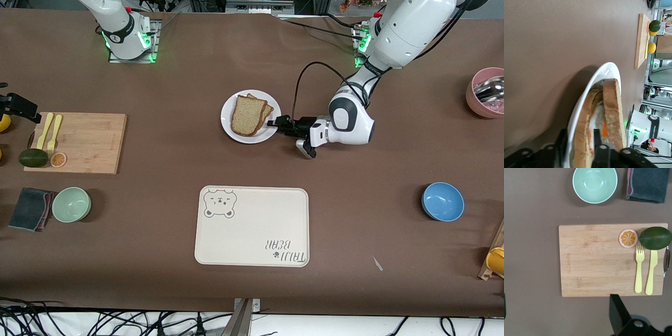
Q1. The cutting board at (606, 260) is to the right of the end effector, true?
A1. Yes.

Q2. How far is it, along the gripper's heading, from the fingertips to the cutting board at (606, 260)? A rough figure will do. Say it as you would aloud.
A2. Thirty-nine centimetres.

